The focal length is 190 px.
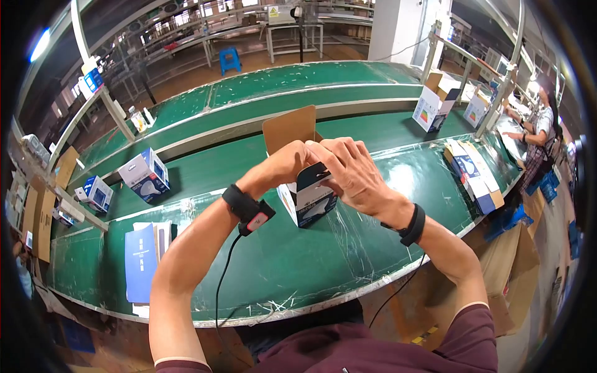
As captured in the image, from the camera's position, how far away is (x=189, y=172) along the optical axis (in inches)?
25.74

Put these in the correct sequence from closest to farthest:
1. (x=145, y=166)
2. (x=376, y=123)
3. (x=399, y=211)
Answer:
(x=399, y=211) < (x=145, y=166) < (x=376, y=123)

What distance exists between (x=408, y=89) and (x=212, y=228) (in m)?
1.277

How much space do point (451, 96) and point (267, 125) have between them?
0.758 m

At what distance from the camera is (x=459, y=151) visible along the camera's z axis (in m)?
0.601

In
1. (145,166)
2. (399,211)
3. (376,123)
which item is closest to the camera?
(399,211)

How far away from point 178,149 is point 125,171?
25.0cm

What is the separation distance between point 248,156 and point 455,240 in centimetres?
65.6

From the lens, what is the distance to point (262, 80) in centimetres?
102.7

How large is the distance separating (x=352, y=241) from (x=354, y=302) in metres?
0.197

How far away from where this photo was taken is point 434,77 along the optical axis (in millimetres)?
618

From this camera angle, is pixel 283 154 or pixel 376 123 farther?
pixel 376 123

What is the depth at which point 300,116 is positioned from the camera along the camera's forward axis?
1.231 ft

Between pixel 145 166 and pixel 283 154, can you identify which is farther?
pixel 145 166

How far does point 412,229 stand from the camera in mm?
270

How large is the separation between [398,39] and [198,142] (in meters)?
2.780

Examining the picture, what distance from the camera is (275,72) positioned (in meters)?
1.079

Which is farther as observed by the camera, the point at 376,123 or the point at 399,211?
the point at 376,123

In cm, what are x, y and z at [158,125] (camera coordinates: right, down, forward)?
(-80.8, -34.0, 86.0)

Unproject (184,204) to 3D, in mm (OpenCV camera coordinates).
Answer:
(-381, 72, 567)

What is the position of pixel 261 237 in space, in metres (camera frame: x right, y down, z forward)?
(-0.098, 0.148, 0.505)

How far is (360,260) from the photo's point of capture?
0.457 m

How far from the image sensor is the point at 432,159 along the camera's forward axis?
25.31 inches
